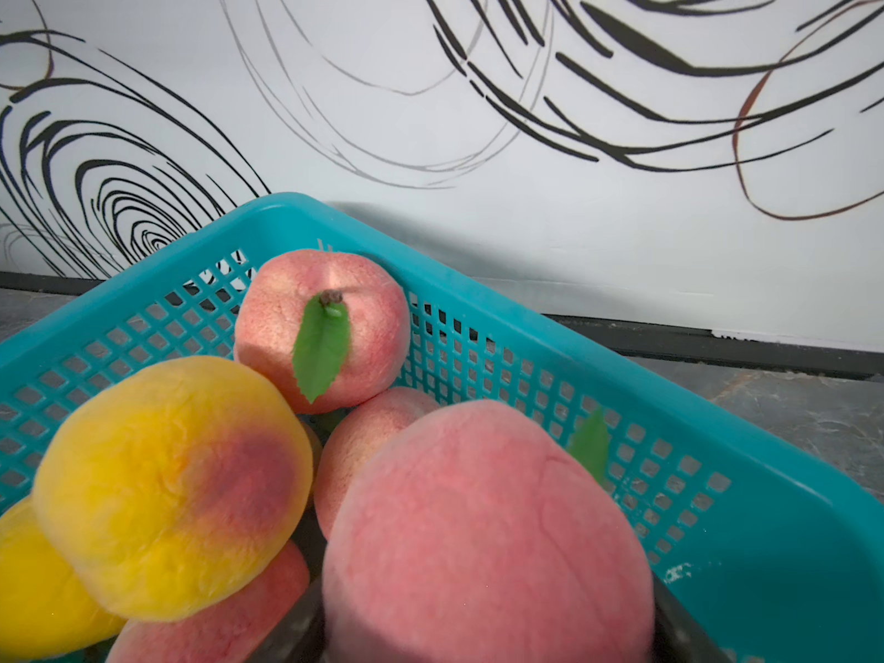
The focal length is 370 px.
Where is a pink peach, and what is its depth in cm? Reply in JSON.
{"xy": [303, 272], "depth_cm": 16.8}
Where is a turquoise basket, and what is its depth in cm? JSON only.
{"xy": [804, 578], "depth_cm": 12.7}
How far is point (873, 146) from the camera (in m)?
0.220
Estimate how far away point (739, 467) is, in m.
0.131
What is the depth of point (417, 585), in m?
0.060
